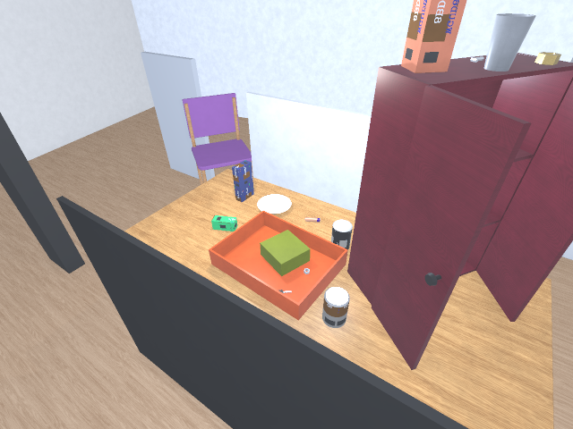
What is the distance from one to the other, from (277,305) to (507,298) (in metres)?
0.713

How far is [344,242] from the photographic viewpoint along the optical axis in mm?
1181

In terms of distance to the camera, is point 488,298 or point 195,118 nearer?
point 488,298

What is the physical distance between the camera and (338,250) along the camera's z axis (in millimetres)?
1139

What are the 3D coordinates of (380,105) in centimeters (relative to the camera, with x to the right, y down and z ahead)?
(22.5, -26.1, 74.6)

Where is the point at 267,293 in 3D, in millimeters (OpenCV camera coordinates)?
(-62, 256, 1014)

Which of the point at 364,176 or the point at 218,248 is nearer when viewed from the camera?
the point at 364,176

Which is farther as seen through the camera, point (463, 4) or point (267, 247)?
point (267, 247)

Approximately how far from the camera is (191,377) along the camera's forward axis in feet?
4.333

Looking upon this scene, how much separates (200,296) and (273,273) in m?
0.363

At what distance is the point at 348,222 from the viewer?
118.5 centimetres

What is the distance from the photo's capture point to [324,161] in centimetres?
165.0

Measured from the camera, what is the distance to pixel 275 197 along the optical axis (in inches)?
59.04

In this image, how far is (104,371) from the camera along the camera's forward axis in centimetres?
158.8

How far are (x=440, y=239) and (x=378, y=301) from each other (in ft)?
1.239

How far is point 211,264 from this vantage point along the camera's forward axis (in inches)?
46.06

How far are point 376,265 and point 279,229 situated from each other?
0.478 metres
